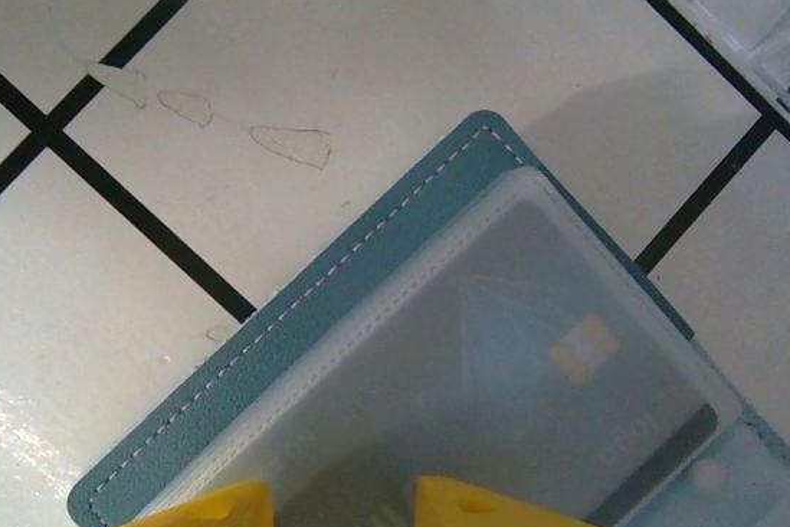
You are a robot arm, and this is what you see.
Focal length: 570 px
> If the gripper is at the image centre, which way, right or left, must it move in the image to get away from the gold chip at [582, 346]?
left
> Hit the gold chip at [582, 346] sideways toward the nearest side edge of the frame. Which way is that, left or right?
right
